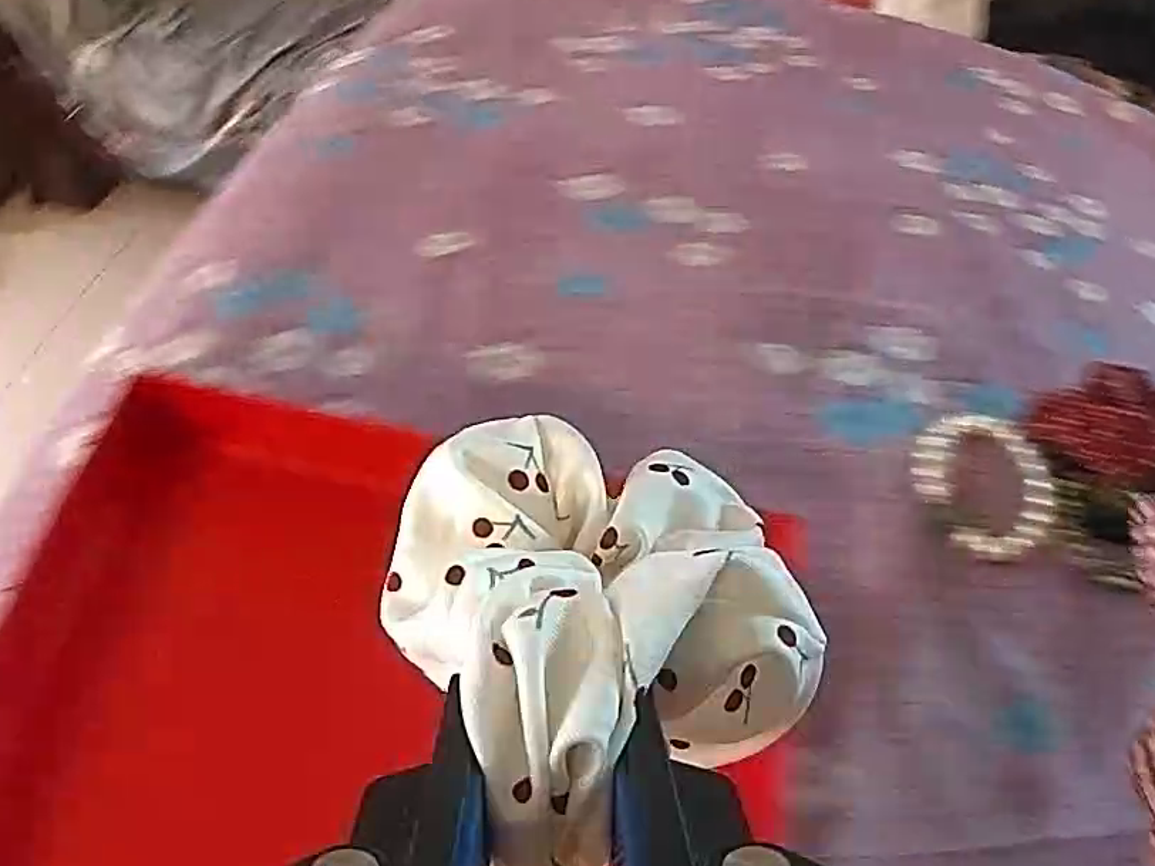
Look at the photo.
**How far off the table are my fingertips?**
roughly 13.4 cm

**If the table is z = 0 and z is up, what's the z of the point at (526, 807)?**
roughly 15.3 cm

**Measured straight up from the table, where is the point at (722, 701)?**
roughly 14.3 cm

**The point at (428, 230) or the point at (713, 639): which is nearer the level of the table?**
the point at (428, 230)

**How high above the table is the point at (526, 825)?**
roughly 15.1 cm

